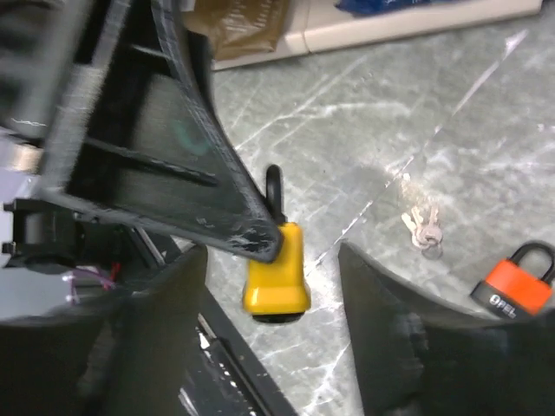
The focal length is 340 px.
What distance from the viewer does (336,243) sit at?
36.6 cm

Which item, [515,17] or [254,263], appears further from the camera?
[515,17]

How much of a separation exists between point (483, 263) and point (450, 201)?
0.205ft

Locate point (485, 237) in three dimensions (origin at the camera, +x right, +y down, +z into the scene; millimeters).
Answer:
(182, 29, 305)

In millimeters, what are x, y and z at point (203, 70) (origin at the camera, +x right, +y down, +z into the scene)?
(-38, -64, 160)

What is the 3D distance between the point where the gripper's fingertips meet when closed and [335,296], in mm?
228

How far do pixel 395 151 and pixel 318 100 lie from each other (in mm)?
116

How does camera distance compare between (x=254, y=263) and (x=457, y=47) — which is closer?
(x=254, y=263)

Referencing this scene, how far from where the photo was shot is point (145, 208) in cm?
12.2

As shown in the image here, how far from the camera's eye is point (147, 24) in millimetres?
130

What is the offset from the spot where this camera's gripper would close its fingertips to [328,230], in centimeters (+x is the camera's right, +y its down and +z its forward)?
(5.4, 0.8, 22.3)

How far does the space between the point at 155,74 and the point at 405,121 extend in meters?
0.29

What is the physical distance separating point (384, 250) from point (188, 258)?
264mm

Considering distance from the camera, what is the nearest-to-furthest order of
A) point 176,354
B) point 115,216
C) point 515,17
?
point 176,354 < point 115,216 < point 515,17

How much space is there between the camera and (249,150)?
0.44 meters

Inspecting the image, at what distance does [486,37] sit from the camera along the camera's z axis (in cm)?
33.7

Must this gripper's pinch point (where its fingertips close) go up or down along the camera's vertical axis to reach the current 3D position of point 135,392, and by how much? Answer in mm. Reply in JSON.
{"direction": "down", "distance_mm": 23}

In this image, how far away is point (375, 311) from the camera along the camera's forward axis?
0.08 metres

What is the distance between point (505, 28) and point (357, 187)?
0.691 feet

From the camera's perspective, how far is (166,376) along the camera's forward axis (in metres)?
0.09

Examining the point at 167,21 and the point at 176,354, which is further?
the point at 167,21

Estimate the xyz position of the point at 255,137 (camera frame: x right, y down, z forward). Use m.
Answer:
(-0.037, -0.089, 0.440)

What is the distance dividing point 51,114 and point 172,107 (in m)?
0.04

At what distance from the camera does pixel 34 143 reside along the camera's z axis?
4.69 inches

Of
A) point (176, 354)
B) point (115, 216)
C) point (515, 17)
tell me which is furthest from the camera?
point (515, 17)

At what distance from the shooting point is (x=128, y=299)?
82mm

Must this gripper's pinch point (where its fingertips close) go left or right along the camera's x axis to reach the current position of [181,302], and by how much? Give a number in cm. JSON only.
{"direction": "left", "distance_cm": 2.6}
